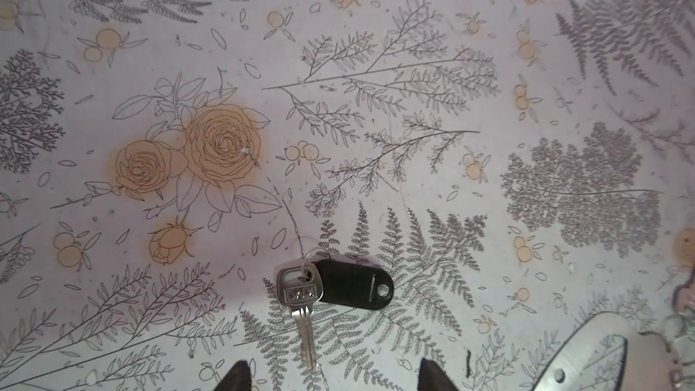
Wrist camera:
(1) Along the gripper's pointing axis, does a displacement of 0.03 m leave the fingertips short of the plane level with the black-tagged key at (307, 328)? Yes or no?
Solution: yes
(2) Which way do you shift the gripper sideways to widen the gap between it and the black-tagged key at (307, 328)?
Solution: right
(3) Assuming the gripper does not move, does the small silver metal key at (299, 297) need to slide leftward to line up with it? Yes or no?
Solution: no
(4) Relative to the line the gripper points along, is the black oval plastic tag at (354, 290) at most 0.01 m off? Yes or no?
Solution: no
